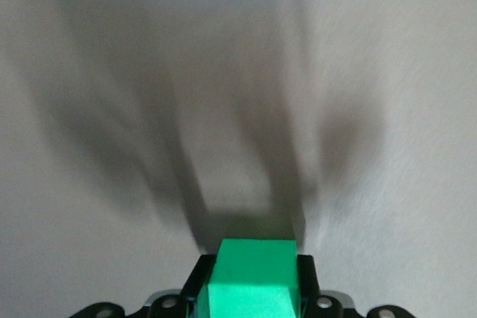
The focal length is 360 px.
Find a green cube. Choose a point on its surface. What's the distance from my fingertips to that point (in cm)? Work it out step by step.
Where the fingertips would meet: at (256, 290), depth ≈ 16.4 cm
Green cube: at (254, 296), depth ≈ 12.7 cm
Forward = object depth − fingertip depth = 12.7 − 16.4 = -3.7 cm
Right of the fingertips ≈ 0.2 cm
Down from the fingertips ≈ -1.2 cm
Total distance = √(forward² + right² + down²) = √((-3.7)² + 0.2² + (-1.2)²) = 3.9 cm
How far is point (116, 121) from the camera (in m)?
0.146
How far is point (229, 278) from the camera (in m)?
0.131
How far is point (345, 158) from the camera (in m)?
0.149
